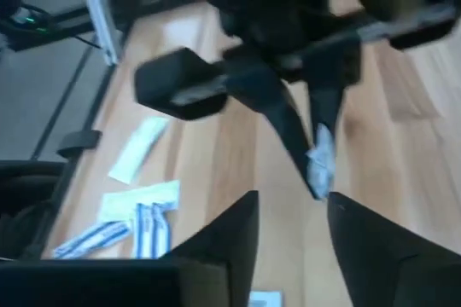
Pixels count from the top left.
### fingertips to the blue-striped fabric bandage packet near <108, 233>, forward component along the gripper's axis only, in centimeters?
About 12.8 centimeters, forward only.

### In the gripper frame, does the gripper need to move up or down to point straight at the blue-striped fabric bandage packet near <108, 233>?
Shift down.

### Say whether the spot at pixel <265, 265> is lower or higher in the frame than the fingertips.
In the frame, the spot at pixel <265, 265> appears lower than the fingertips.

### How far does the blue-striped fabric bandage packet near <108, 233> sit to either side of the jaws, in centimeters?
It comes to 16.6 centimeters left.

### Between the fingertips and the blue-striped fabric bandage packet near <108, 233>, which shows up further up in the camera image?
The fingertips are further up in the camera image.

